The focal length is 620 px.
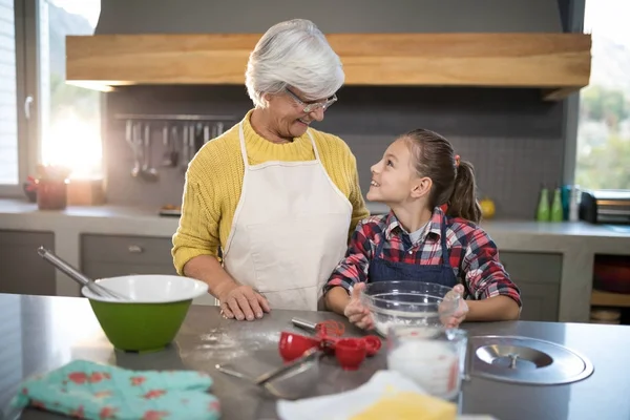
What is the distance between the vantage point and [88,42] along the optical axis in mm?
3146

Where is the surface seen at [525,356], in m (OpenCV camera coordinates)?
(0.40, 0.28, 1.18)

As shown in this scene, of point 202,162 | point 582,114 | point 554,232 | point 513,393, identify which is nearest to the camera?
point 513,393

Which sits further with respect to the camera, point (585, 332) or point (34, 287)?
point (34, 287)

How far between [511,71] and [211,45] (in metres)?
1.44

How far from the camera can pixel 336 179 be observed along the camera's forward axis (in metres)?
1.78

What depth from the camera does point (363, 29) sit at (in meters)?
3.39

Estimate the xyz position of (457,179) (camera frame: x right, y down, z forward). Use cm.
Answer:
(41, -9, 179)

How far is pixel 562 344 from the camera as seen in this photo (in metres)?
1.25

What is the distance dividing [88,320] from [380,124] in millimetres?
2419

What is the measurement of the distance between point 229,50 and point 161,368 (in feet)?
7.23

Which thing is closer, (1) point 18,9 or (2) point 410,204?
(2) point 410,204

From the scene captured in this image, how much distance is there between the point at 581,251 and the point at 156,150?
2.36 meters

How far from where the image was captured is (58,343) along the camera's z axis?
1203mm

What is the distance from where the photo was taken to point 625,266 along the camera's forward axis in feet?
9.34

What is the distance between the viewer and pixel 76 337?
1.24 meters

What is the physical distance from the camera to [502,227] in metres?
2.96

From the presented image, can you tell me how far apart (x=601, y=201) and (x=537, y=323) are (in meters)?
1.97

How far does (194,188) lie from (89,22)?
2.61 meters

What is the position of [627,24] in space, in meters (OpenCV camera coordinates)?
(1.77, -1.05, 3.51)

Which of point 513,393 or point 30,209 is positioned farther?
point 30,209

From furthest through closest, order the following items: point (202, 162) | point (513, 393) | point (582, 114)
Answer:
point (582, 114) > point (202, 162) > point (513, 393)

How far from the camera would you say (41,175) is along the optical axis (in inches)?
129
